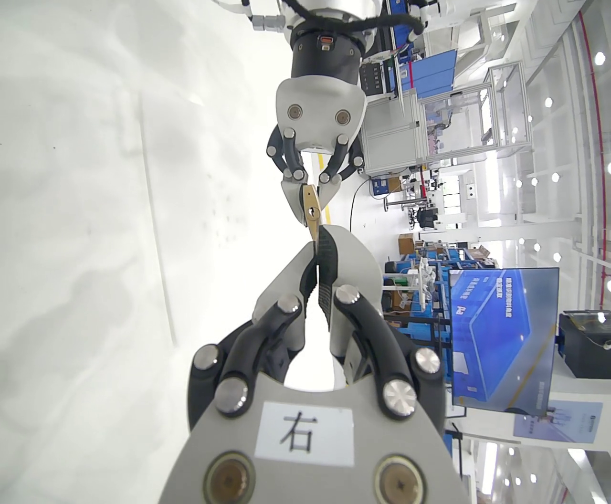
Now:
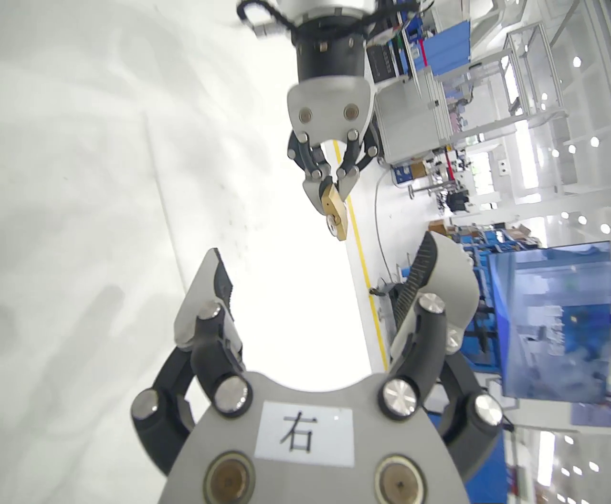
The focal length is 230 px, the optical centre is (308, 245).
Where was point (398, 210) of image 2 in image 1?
[372, 220]
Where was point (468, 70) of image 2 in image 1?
[449, 97]
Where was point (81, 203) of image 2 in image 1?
[65, 173]
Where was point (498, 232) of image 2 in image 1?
[461, 250]
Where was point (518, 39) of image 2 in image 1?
[498, 74]
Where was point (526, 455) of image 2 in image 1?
[471, 464]
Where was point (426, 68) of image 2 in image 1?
[411, 89]
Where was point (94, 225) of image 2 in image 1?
[75, 198]
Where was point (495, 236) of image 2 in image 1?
[457, 254]
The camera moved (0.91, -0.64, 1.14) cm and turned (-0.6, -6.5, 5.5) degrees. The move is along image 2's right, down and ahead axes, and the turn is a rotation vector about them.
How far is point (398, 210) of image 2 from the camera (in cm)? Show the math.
Same point in image 1: (372, 220)
Lens distortion: small
Without the rotation = (372, 220) rotated by (0.6, 6.5, -5.5) degrees = (398, 209)
Shift in y = 209 - 210 = -1 px, too small to triangulate
Estimated depth: about 336.4 cm
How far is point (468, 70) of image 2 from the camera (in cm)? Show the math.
Same point in image 1: (449, 97)
Lens distortion: too large to triangulate
Estimated depth: about 224.1 cm
